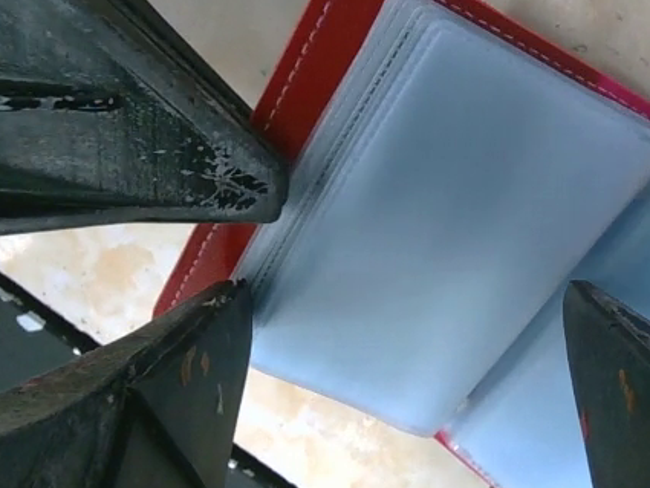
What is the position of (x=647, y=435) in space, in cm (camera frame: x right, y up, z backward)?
(4.7, -2.8, -9.1)

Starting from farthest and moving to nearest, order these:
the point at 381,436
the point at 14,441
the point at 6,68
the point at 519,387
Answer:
the point at 381,436 → the point at 519,387 → the point at 6,68 → the point at 14,441

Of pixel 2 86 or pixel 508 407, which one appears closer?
pixel 2 86

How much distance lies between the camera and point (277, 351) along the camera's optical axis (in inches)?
5.97

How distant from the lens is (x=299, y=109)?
0.433ft

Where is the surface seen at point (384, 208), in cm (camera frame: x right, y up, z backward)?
(1.2, 0.7, -13.4)

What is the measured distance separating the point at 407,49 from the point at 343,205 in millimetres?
34

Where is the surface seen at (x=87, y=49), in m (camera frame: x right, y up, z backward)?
(-0.036, 0.030, -0.107)

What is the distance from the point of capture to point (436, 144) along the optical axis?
0.127 metres

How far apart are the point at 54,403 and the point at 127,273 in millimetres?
133

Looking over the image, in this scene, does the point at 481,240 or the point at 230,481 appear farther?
the point at 230,481

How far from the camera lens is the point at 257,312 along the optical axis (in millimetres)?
149

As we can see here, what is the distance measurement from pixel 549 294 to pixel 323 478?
0.099 metres

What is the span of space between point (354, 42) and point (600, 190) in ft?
0.193

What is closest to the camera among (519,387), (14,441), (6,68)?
(14,441)

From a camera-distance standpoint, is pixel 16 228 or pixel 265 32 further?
pixel 265 32

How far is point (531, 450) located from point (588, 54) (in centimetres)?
9.6

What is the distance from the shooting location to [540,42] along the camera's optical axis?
139 mm

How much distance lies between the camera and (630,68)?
137 mm

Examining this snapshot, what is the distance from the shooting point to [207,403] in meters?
0.123

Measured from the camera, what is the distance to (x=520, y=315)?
14.5 centimetres

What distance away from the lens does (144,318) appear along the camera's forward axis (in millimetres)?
219
